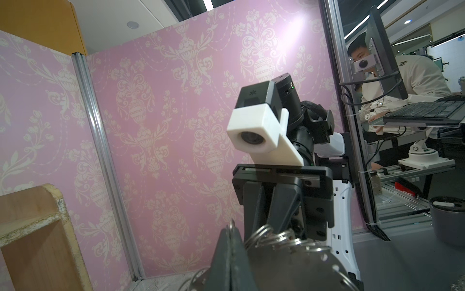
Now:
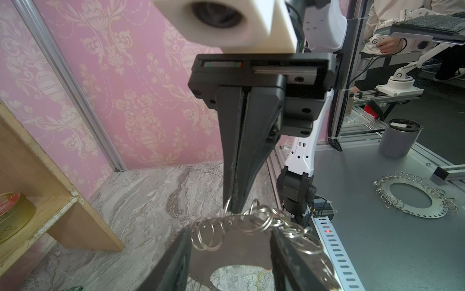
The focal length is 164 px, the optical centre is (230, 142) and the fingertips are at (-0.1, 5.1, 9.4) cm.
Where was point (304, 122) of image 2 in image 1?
[319, 223]
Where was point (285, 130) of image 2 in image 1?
[308, 231]
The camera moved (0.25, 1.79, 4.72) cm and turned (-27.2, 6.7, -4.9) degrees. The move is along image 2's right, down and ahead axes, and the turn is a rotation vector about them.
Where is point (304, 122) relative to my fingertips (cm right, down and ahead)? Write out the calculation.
Same point in image 1: (319, 223)
Lens distortion: small, but non-square pixels can throw off triangulation
Estimated depth ≈ 14.0 cm
Right of the camera = (x - centre x) × depth / focal length = (304 - 230) × 14.0 / 164 = 6.3 cm
Down from the camera = (y - centre y) × depth / focal length = (122 - 142) × 14.0 / 164 = -1.7 cm
Offset = (right, down, depth) - fingertips = (6.3, -1.7, 14.0) - (-0.1, 5.1, 9.4) = (6.4, -6.8, 4.6) cm
Would closing now pinch that exact spot? no
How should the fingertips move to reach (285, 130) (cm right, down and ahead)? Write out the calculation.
Same point in image 1: (308, 231)
Lens distortion: small, but non-square pixels can throw off triangulation
Estimated depth ≈ 15.0 cm
Right of the camera = (x - centre x) × depth / focal length = (285 - 230) × 15.0 / 164 = 5.0 cm
Down from the camera = (y - centre y) × depth / focal length = (130 - 142) × 15.0 / 164 = -1.1 cm
Offset = (right, down, depth) - fingertips = (5.0, -1.1, 15.0) - (-0.1, 5.1, 9.4) = (5.1, -6.2, 5.6) cm
Would closing now pinch that exact spot? no
